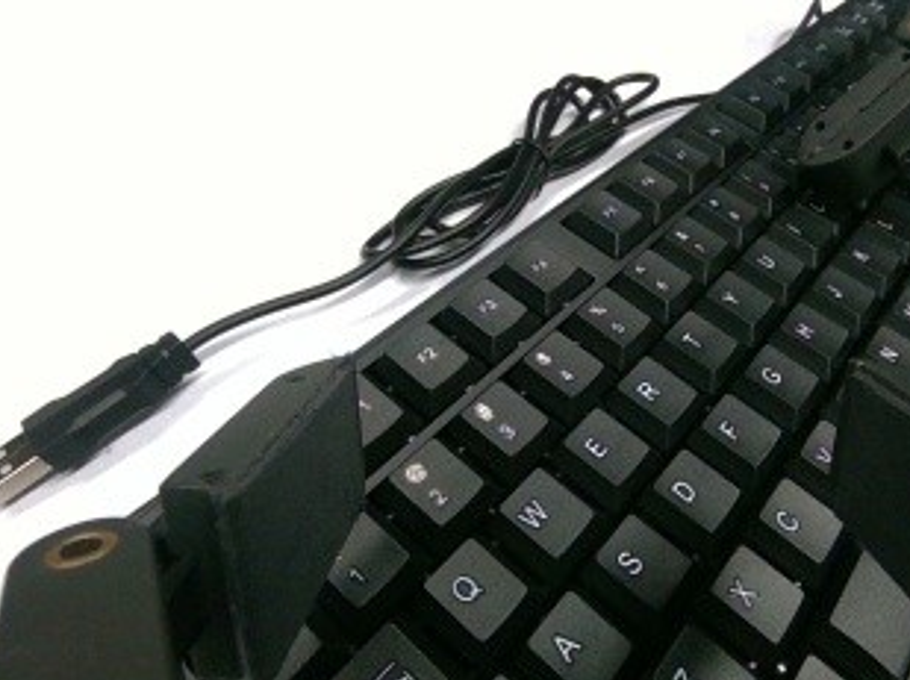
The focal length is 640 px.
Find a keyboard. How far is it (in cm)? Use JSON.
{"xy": [599, 554], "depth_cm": 11.6}
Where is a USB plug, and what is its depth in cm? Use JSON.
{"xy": [83, 419], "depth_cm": 13.2}
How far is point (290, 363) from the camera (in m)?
0.158
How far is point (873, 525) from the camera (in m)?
0.086
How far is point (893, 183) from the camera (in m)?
0.200
